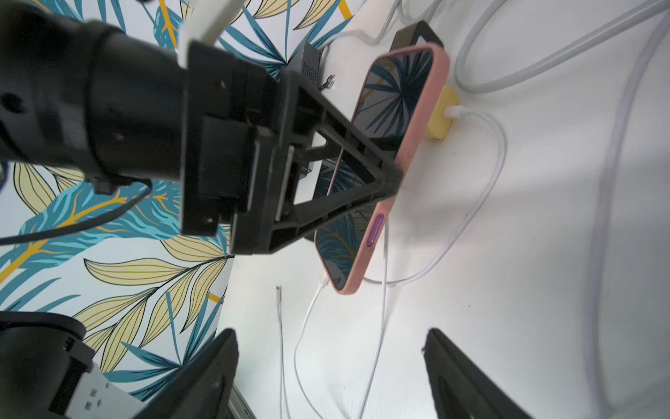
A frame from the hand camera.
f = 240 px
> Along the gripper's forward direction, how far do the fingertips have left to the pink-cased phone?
7.1 cm
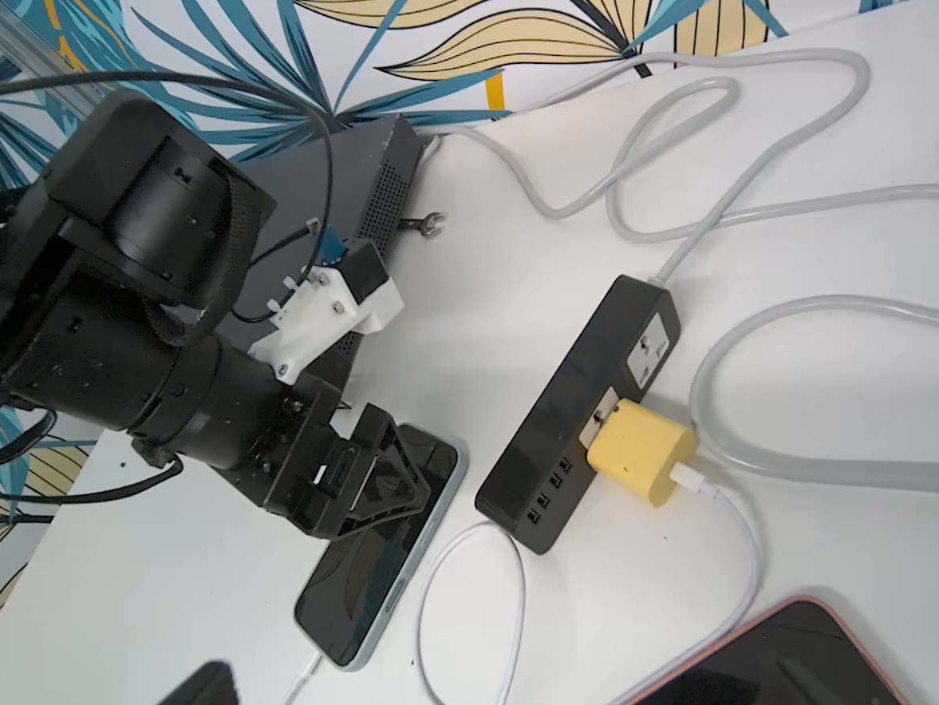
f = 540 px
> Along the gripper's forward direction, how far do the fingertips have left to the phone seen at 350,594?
19.6 cm
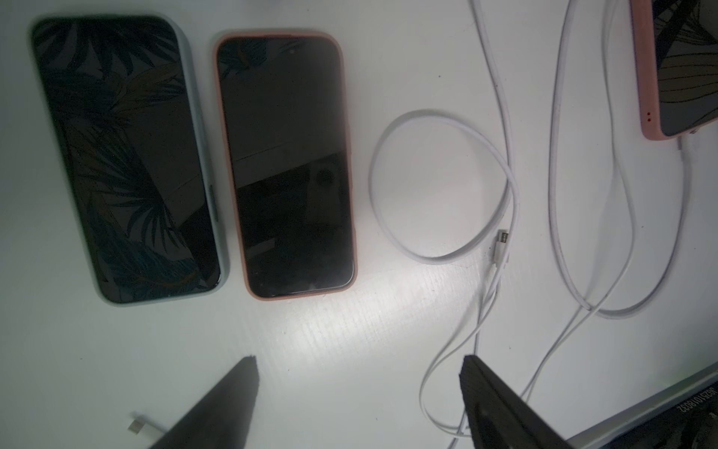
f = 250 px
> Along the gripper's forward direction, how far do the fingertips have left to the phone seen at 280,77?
10.4 cm
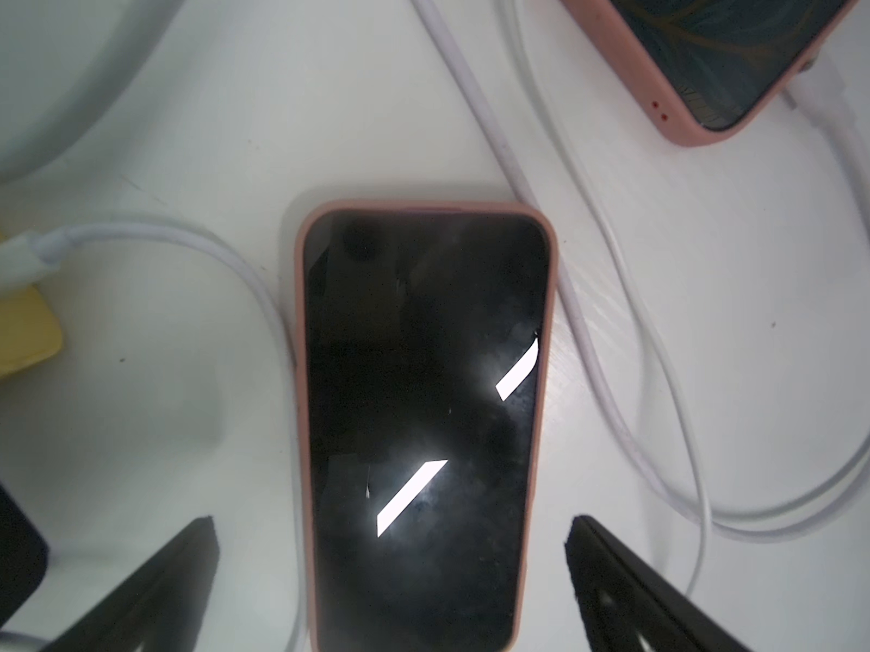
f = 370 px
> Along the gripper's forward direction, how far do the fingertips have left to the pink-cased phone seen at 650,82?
5.4 cm
